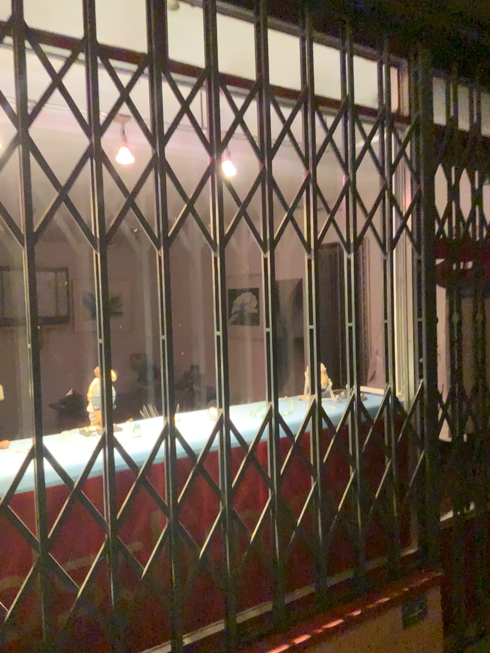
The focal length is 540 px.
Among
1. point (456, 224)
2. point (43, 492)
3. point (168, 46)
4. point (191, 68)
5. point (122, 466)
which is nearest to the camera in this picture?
point (43, 492)

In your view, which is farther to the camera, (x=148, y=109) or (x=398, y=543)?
(x=398, y=543)

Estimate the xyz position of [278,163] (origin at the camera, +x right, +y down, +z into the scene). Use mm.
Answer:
(161, -735, 2566)

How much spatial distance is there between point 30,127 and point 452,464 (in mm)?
1852

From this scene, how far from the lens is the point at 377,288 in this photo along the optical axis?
117 inches

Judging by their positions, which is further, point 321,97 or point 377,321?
point 377,321

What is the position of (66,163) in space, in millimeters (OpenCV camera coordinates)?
(-628, -552, 1927)

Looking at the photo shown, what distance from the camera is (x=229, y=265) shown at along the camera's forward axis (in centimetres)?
420

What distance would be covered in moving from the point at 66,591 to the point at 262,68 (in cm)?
144

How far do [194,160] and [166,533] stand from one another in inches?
62.5

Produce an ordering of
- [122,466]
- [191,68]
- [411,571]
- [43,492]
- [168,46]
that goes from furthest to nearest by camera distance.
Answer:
[411,571], [168,46], [191,68], [122,466], [43,492]

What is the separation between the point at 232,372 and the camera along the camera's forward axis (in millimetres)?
4188

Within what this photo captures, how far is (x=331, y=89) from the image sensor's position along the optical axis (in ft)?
5.97

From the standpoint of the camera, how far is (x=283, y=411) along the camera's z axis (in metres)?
1.70

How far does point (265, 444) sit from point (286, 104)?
1.07 m

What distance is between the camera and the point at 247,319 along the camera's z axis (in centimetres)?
423

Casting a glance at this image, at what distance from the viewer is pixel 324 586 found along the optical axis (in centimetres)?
163

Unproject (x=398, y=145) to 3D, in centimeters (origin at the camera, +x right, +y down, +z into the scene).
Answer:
(51, -58, 180)

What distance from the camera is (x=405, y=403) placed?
6.01 feet

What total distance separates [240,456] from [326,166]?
5.28 feet

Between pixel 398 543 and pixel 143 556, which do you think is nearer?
pixel 143 556

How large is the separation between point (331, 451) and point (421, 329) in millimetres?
570

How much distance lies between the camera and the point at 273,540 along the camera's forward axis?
5.02ft
